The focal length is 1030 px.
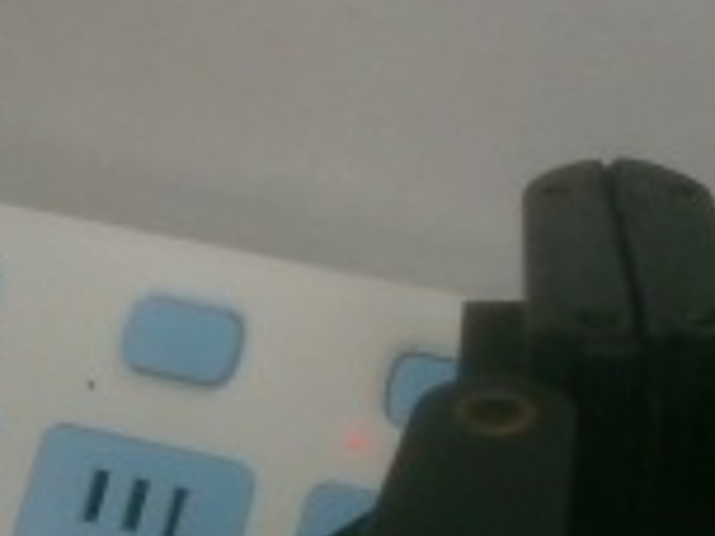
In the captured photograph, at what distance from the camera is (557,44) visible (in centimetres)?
19.2

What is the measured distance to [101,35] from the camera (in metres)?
0.210

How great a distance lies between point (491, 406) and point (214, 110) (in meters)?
0.140

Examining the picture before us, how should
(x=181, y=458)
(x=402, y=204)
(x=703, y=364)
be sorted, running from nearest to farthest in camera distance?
(x=703, y=364) → (x=181, y=458) → (x=402, y=204)

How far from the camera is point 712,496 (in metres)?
0.079

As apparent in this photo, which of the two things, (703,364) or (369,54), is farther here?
(369,54)

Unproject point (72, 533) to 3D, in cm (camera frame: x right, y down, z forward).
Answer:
(-4.1, 3.9, 16.3)

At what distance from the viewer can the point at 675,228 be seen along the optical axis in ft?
0.301

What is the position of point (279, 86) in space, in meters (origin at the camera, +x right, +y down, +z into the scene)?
(-0.014, -0.035, 0.202)

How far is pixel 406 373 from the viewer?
0.523ft

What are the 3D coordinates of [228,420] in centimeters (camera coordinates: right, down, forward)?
(-1.9, 2.3, 16.2)

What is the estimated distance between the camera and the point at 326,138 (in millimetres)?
198

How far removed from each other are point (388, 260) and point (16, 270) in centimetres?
6.2

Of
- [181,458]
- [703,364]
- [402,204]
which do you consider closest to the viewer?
[703,364]

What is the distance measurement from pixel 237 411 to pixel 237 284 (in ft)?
0.065

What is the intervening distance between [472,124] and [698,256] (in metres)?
0.110

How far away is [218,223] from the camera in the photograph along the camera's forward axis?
7.85 inches

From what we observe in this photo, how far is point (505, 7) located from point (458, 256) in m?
0.050

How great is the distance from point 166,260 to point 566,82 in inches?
3.16

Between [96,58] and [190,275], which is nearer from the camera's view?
[190,275]

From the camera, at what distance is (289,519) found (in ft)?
0.518

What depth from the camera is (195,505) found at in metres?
0.160
